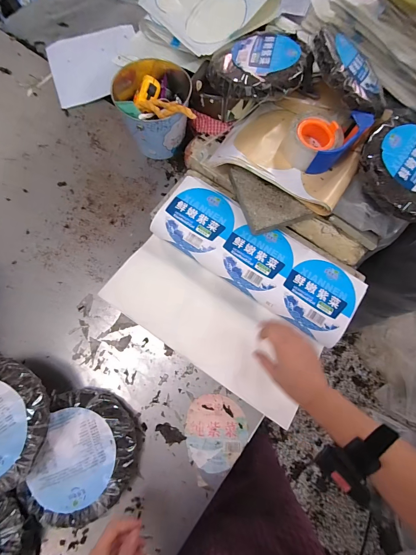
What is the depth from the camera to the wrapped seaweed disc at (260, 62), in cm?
56.4
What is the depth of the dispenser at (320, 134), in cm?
54.8
